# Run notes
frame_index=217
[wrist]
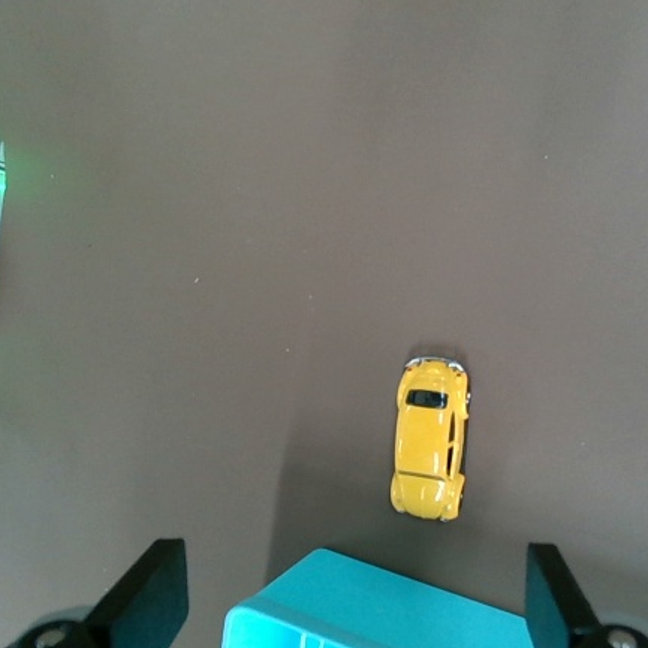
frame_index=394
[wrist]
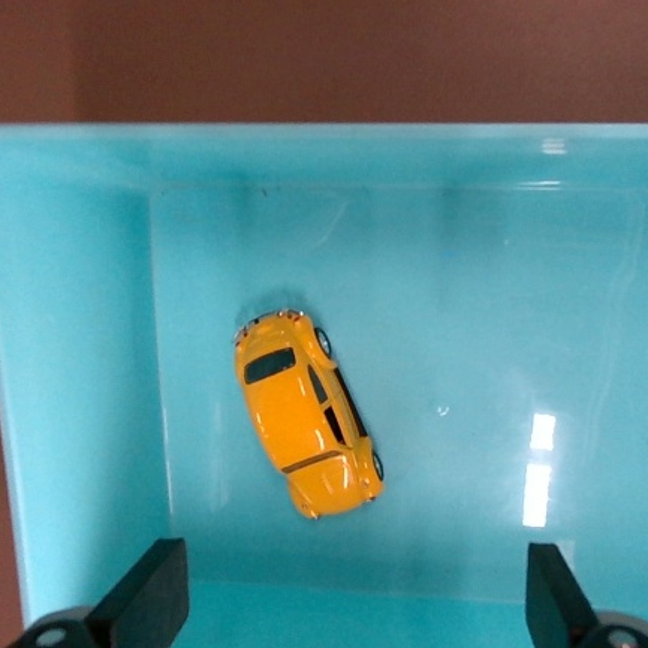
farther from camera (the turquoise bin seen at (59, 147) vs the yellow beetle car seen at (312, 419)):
the yellow beetle car
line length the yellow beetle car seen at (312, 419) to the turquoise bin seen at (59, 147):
146 mm
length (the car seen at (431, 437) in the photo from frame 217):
105 mm
